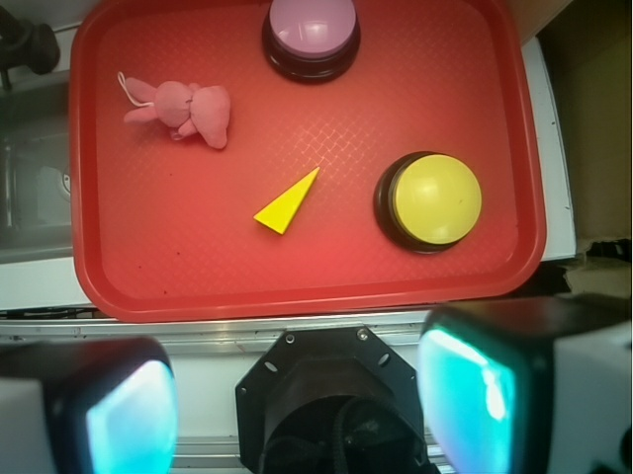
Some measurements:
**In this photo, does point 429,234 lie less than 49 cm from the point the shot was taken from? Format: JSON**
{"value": true}

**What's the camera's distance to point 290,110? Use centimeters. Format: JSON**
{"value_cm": 28.7}

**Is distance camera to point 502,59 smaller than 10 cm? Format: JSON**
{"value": false}

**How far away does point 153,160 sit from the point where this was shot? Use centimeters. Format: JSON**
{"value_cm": 28.4}

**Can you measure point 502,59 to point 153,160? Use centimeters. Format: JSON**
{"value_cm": 33.5}

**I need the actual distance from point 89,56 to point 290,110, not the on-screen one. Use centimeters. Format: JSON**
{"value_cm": 19.2}

